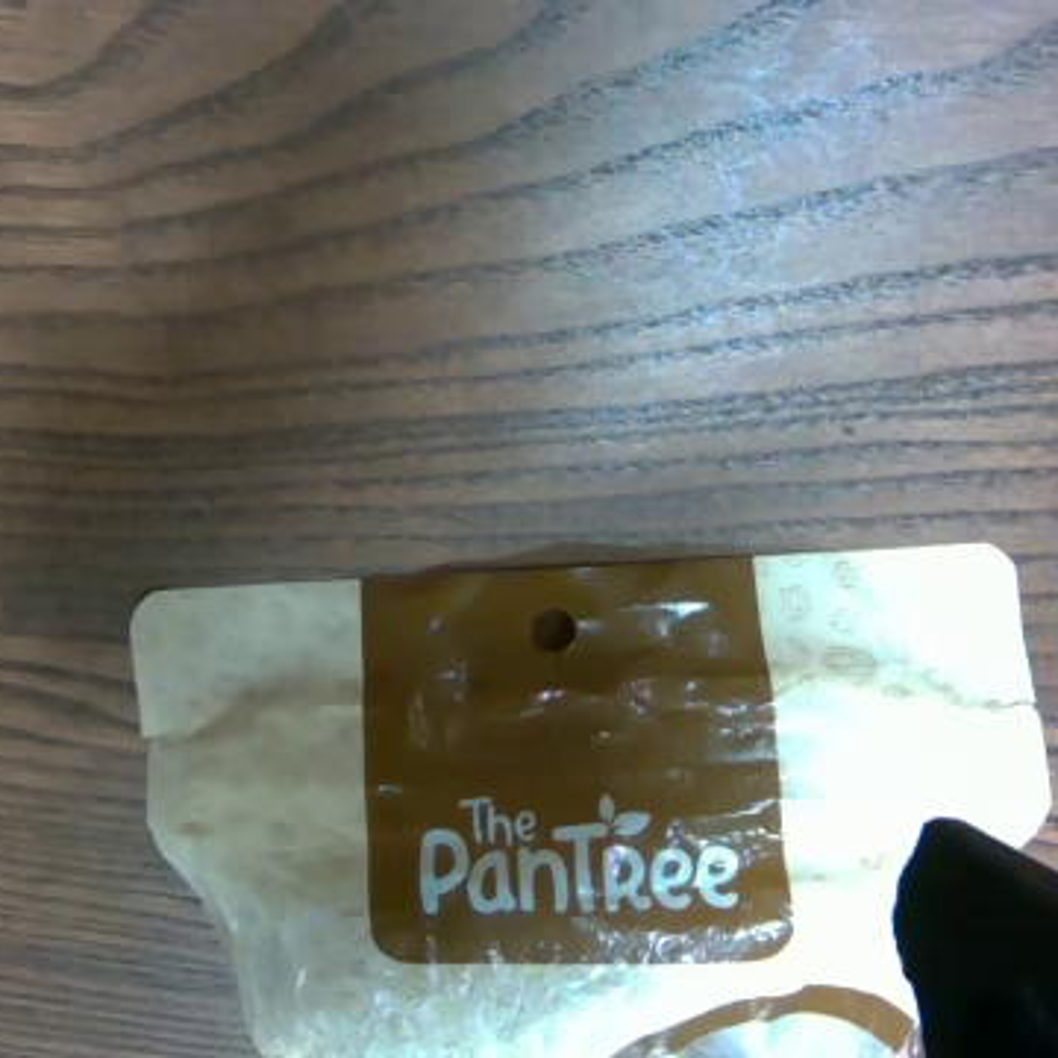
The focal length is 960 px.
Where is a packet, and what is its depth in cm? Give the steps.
Pixel: (551, 792)
Endpoints: (158, 839), (1047, 793)
Size in pixels = sqrt((1047 - 158)^2 + (839 - 793)^2) = 890 px
Real size ≈ 15.8 cm
Distance from the camera = focal length * real size / size in pixels = 960 * 15.8 / 890 = 17.0 cm
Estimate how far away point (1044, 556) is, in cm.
16.3
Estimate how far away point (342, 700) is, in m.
0.18
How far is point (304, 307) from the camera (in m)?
0.16
